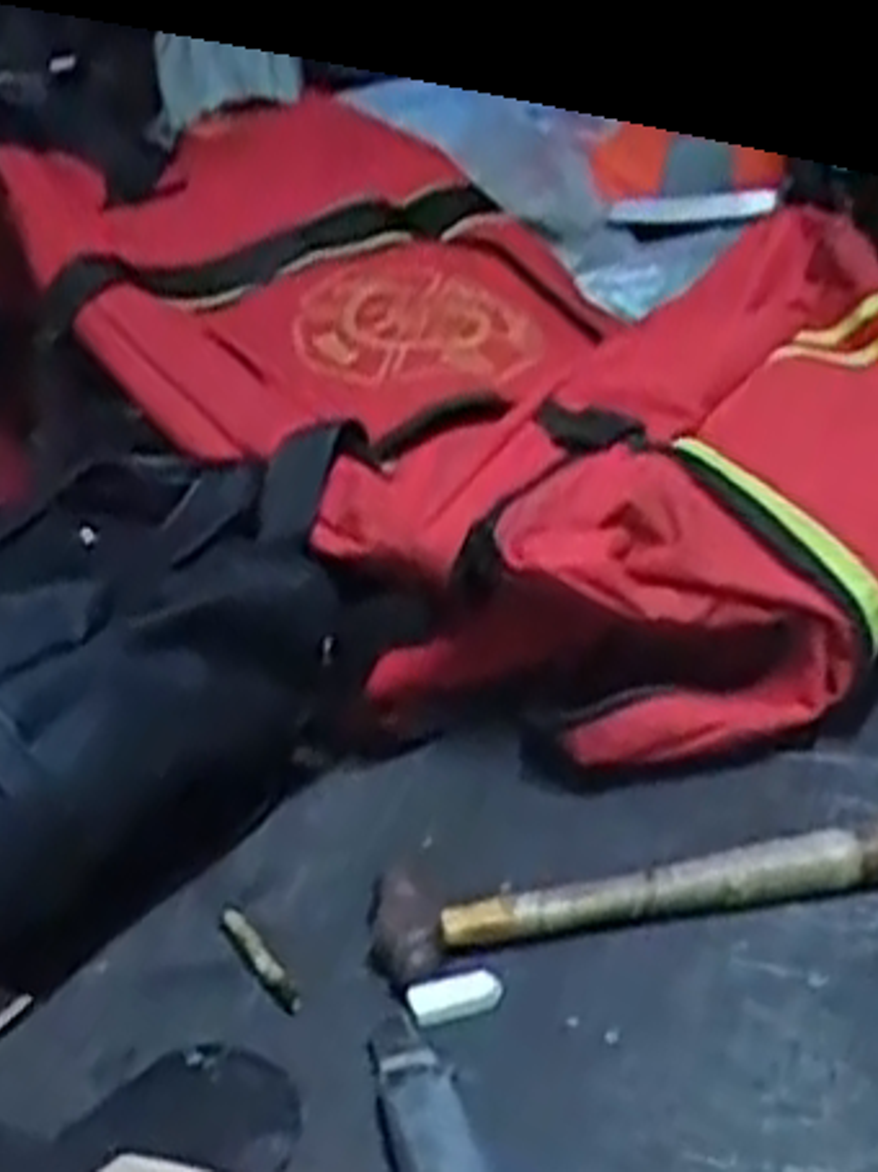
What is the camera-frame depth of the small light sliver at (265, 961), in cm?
69.8
